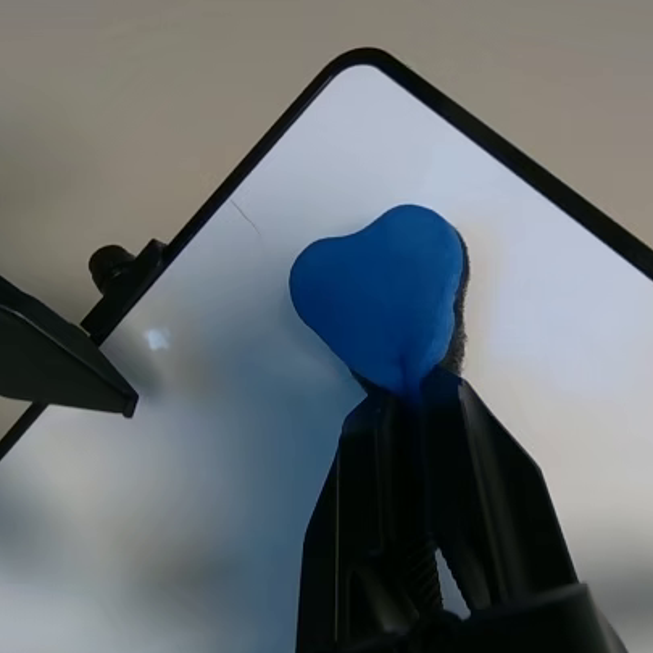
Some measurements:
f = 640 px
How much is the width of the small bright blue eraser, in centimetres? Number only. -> 3.8
